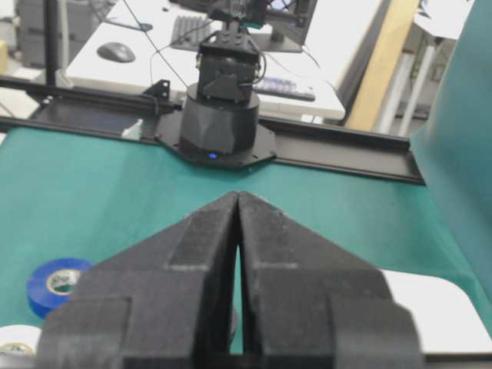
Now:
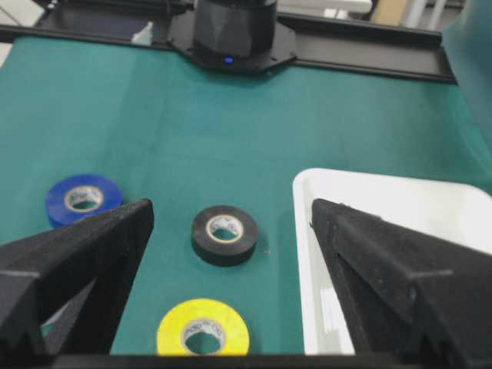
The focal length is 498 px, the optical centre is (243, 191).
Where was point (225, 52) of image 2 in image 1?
[209, 149]
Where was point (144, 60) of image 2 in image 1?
[132, 153]
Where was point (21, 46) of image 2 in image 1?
[14, 136]
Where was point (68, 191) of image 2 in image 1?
[50, 274]
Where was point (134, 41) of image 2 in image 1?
[123, 135]
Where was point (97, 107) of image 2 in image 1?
[84, 195]
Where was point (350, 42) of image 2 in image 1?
[326, 144]
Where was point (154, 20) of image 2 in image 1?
[144, 118]
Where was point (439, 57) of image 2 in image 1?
[408, 160]
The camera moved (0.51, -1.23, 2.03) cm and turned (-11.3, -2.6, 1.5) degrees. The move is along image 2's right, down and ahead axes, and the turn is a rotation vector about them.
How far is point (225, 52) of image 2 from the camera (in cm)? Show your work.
In image 1: (209, 149)
Lens distortion: small
Without the rotation = (209, 149) rotated by (11.3, 2.6, -1.5) degrees = (228, 48)
Parallax in y = 48 - 52 = -4 px, too small to triangulate
Estimated depth ≈ 71.7 cm
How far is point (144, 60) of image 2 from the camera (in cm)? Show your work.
In image 1: (132, 153)
Lens distortion: small
Without the rotation = (132, 153) rotated by (11.3, 2.6, -1.5) degrees = (150, 55)
Parallax in x = 150 - 144 = 6 px, too small to triangulate
Estimated depth ≈ 73.3 cm
